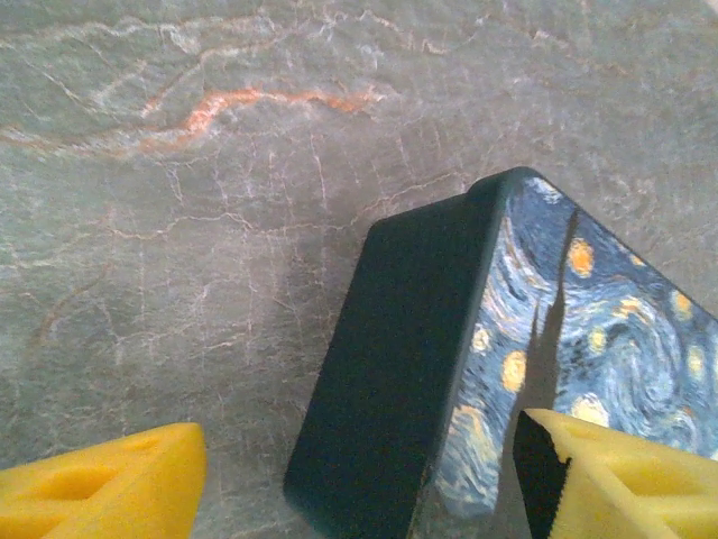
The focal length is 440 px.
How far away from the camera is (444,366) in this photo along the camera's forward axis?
112mm

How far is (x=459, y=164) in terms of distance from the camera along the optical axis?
223 mm

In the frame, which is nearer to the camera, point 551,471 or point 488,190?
point 551,471

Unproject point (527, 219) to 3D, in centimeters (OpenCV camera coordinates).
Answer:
(4.9, -1.4, 12.3)

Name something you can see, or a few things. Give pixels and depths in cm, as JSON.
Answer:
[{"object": "rectangular blue-and-yellow starry-night tin box", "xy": [410, 337], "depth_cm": 13.0}]

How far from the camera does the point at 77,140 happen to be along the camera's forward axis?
137 millimetres

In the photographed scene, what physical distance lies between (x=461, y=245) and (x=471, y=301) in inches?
0.80

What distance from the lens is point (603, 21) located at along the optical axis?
0.310m

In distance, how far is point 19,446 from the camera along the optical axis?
0.123 m

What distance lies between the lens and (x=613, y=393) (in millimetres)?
136

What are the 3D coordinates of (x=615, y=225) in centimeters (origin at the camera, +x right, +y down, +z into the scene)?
(17.7, -3.1, 29.6)

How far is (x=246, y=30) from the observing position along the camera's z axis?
169 mm

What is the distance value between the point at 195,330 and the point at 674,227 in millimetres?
363

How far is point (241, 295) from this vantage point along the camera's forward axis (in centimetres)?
16.0

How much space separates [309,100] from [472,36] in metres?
0.115

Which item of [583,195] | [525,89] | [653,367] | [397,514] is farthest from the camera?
[583,195]

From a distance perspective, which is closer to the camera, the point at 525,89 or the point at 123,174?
the point at 123,174
